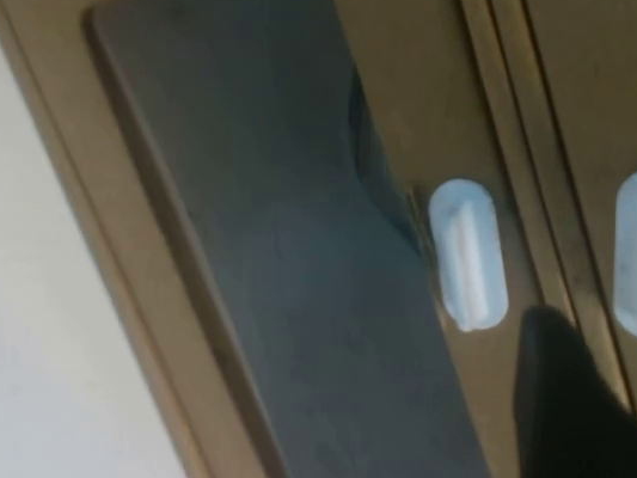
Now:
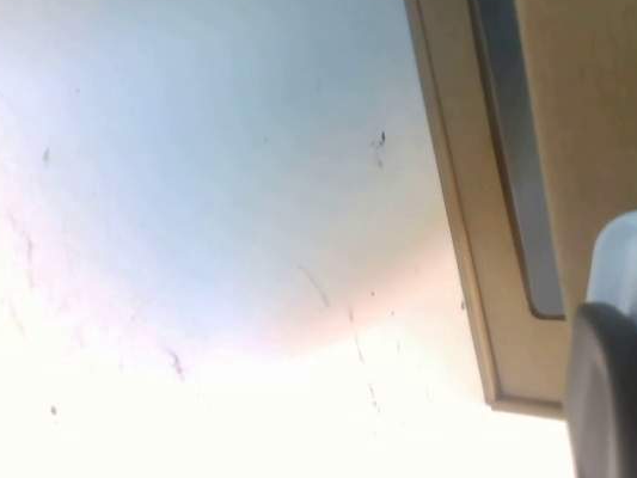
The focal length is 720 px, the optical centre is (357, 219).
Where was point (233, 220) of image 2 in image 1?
out of view
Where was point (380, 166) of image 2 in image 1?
[5, 397]
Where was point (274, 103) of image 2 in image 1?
out of view
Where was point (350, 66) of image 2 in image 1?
out of view
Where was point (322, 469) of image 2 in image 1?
out of view
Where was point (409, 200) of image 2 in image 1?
[79, 428]
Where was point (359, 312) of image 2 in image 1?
out of view
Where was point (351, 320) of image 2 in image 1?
out of view
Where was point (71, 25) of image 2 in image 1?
out of view
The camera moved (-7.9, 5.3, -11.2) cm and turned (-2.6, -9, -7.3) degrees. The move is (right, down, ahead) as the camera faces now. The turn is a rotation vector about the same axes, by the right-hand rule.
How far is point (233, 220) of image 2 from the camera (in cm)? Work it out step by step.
In image 1: out of view, so can't triangulate
Depth ~ 25.2 cm
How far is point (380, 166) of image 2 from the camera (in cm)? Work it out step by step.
In image 1: (5, 397)
Lens distortion: small
Without the rotation = (5, 397) rotated by (2.6, 9, 7.3) degrees = (122, 317)
Disparity in x = 122 - 380 = -258 px
Pixels from centre = 122 - 357 = -235 px
Depth = (focal length * move right - pixels from centre * move ahead) / disparity = (720 * (-7.9) - (-235) * (-11.2)) / (-258) = (-5688 - 2632) / (-258) = -8320 / (-258) = 32.2 cm
